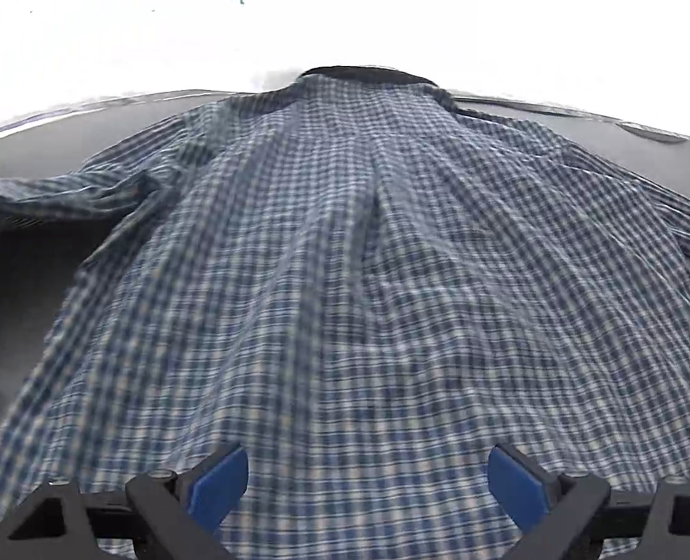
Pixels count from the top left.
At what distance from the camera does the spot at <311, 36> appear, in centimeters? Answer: 52.9 cm
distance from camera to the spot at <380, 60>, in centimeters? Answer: 56.4 cm
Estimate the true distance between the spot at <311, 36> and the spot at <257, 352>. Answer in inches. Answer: 18.0 in
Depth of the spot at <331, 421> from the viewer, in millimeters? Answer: 223 mm
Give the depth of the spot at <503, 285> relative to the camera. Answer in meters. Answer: 0.311 m
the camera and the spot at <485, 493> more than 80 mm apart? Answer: yes
